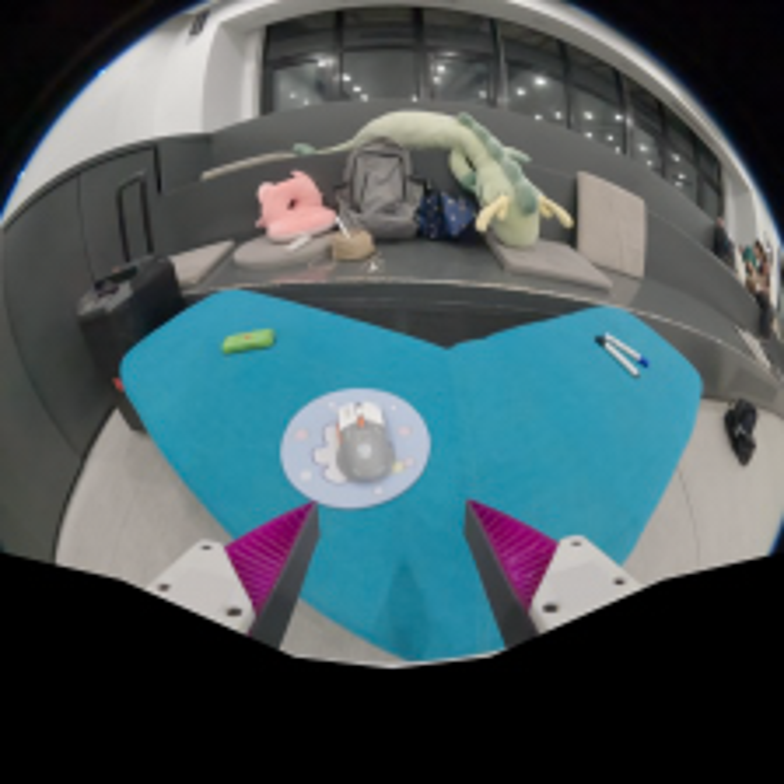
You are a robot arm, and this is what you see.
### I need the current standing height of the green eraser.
22 millimeters

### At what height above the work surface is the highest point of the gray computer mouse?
46 millimeters

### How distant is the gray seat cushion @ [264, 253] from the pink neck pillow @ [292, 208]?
326 millimeters

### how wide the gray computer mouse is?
63 millimeters

